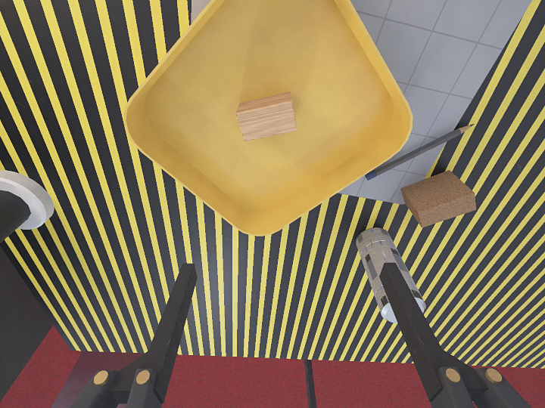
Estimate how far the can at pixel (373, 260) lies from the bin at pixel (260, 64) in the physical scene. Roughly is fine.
About 29 cm.
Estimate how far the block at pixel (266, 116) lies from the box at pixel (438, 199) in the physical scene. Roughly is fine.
About 24 cm.
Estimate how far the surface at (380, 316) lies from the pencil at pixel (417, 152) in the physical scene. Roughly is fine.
About 38 cm.
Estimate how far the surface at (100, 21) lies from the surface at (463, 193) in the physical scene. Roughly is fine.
About 44 cm.
